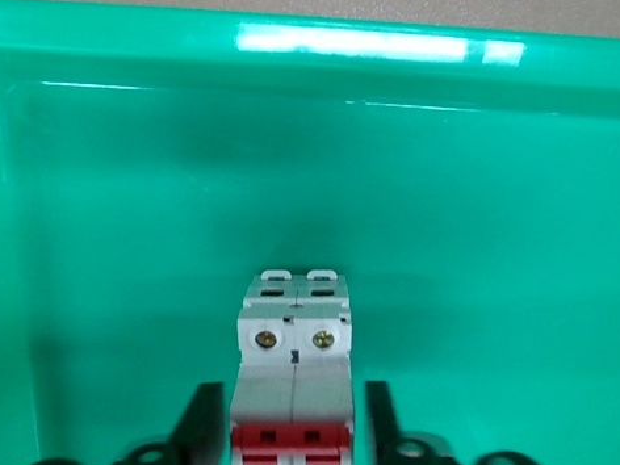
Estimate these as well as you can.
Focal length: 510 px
Prompt: Estimate how far from the lens the spot at pixel <344, 51> is. Give it in inches.
Response: 5.9

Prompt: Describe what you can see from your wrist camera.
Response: I'm looking down into a shiny green plastic tray or bin, with a strip of greyish-beige surface beyond its rim. A white circuit breaker with a red part is at the bottom of the view, cut off by the edge of the picture. The dark fingers of my gripper are on either side of it.

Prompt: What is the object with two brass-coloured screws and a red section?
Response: It is a two-pole circuit breaker.

Prompt: How far is it from the circuit breaker located at <296, 432> over to the spot at pixel <531, 110> in inches?
Response: 5.2

Prompt: Compute the depth of the spot at pixel <335, 343> in camera coordinates. Give it in inches.
Response: 6.2

